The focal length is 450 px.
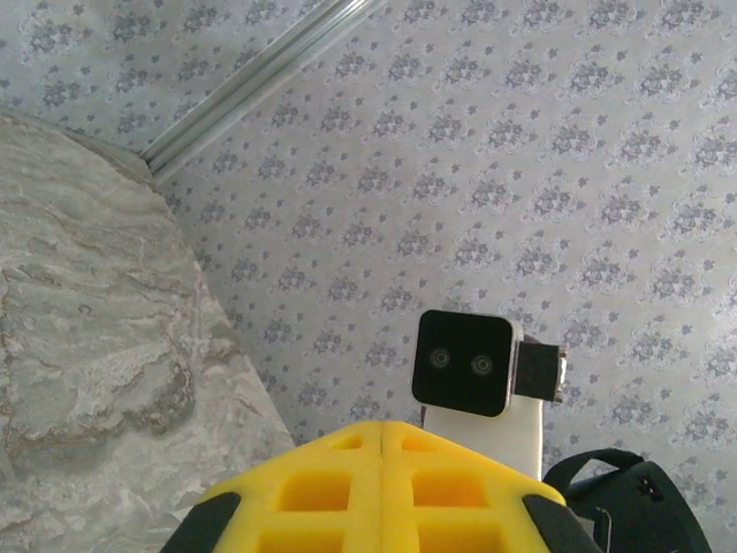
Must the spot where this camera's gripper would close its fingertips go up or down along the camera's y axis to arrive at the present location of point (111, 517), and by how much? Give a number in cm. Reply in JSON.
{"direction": "down", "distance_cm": 16.5}

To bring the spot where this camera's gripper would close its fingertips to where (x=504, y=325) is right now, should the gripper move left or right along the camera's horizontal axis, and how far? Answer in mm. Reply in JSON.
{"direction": "right", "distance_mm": 53}

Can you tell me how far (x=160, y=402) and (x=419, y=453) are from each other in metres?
0.483

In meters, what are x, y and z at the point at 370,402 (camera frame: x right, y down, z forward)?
(-0.006, 0.191, 0.688)

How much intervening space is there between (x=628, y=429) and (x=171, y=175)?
2.671ft

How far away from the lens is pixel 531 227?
63.1 cm

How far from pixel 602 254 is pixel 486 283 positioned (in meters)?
0.158

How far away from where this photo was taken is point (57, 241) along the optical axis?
0.482 metres

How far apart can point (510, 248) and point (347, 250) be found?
0.798 feet

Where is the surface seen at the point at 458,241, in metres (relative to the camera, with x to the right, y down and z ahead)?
(0.123, -0.052, 0.658)

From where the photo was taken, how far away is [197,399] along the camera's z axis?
53.4 centimetres

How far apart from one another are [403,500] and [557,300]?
61.1 cm

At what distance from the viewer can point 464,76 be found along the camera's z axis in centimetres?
65.9

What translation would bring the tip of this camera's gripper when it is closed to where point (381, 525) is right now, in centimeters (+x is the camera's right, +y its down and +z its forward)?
(0.0, -0.4, -3.7)

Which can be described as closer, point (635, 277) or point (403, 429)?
point (403, 429)

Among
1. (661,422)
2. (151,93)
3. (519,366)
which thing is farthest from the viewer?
(151,93)

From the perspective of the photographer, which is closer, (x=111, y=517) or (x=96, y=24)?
(x=111, y=517)

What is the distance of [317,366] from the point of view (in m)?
0.712

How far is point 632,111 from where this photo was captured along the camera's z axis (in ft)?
1.963

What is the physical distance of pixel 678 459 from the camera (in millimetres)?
576

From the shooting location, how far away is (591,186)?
611 mm

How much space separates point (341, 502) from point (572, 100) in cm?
67.5

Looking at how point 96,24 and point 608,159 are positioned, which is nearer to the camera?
point 96,24

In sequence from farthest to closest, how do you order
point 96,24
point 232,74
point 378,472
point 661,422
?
point 232,74 > point 661,422 > point 96,24 > point 378,472

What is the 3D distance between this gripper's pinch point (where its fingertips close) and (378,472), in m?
0.025

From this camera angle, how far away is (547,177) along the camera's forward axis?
62.6 cm

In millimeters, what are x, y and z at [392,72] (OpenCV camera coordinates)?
(27, -314, 688)
